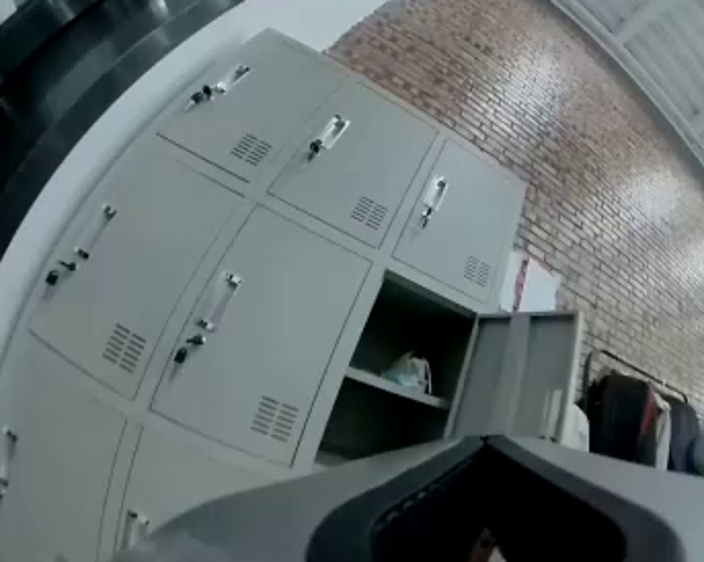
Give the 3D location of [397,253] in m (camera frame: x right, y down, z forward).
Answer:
(0.095, -0.060, 0.671)

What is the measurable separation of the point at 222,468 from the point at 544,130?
2083mm

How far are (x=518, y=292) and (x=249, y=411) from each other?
1.08 meters

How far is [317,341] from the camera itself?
593 millimetres

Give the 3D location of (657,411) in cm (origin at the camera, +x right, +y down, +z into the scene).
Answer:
(95.4, 46.1, 64.0)

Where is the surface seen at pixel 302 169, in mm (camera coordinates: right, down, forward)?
(-114, -239, 681)

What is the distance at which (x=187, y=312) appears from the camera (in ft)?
1.87

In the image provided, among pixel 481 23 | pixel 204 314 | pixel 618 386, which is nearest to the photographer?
pixel 204 314

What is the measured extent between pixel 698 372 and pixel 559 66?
8.939ft

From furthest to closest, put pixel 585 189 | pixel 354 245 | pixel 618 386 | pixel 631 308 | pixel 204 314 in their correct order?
pixel 585 189 → pixel 631 308 → pixel 618 386 → pixel 354 245 → pixel 204 314

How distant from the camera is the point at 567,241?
129.6 centimetres

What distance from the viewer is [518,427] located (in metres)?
0.46

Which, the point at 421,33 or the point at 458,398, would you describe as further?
the point at 421,33

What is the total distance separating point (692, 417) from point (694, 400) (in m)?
1.16

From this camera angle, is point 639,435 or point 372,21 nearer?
point 639,435

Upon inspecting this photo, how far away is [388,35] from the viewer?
145.0 cm

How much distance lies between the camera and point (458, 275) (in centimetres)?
68.4

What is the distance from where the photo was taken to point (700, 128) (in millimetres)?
2127

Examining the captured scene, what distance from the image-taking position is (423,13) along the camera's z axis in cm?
157.7

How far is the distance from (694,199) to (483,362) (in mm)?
3608

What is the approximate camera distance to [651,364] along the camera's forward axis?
47.23 inches

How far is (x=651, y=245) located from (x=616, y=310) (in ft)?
2.63
